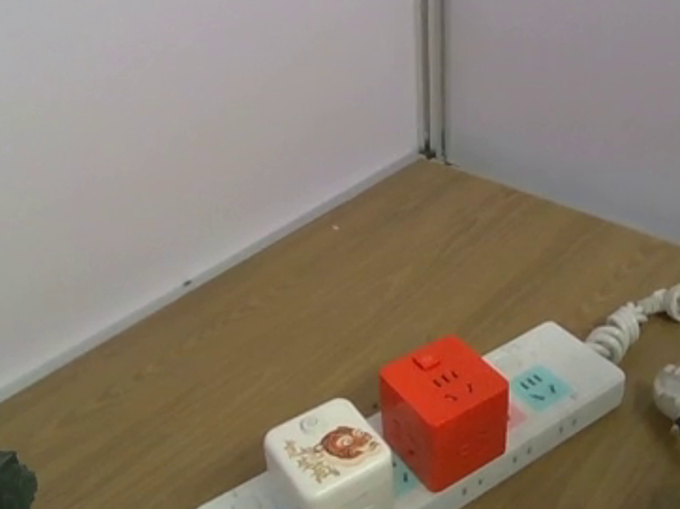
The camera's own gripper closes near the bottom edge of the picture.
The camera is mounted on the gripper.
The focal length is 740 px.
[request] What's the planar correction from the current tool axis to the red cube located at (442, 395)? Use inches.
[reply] Right by 1.6 in, then down by 7.9 in.
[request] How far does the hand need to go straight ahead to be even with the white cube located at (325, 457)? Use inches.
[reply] 9.3 in.
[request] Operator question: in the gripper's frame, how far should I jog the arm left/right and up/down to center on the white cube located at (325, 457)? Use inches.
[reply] Left by 1.0 in, then down by 8.3 in.
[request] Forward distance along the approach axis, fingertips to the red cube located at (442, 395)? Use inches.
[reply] 10.9 in.
